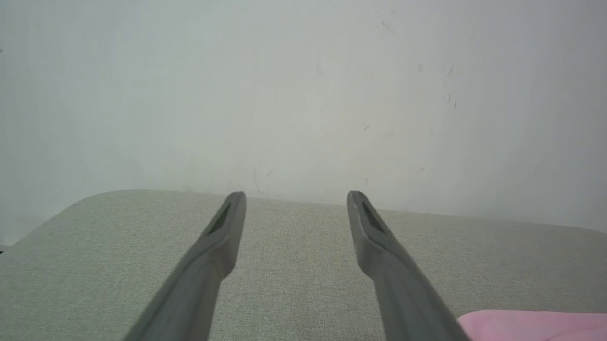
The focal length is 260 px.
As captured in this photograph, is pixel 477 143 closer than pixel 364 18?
No

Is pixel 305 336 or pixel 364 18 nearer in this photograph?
pixel 305 336

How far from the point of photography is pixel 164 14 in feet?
1.500

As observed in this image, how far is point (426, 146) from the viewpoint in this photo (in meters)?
0.574

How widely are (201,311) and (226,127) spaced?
0.520 m

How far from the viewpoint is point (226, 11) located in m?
0.458

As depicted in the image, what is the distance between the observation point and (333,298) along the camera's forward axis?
0.267 metres

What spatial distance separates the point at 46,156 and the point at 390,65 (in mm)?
783

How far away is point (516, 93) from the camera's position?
52.5cm

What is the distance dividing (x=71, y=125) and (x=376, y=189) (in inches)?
27.26

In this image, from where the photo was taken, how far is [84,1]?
17.45 inches

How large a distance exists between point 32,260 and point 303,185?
0.456 meters

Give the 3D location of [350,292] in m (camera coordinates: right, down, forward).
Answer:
(0.049, 0.129, 0.276)

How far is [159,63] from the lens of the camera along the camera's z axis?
0.493m

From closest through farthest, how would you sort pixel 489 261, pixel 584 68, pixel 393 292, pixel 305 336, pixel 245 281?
pixel 393 292
pixel 305 336
pixel 245 281
pixel 489 261
pixel 584 68

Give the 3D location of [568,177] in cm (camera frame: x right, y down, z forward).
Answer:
(66.1, 1.9, 61.5)

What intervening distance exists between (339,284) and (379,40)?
17.13 inches

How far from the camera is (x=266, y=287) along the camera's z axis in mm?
272

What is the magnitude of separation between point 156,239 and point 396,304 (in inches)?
13.68

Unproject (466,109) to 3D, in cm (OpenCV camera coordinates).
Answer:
(34.6, -12.9, 53.9)

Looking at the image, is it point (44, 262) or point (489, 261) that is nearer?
point (44, 262)

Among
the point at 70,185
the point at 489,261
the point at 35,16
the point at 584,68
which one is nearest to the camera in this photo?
the point at 489,261

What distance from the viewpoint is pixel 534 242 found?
0.417 m
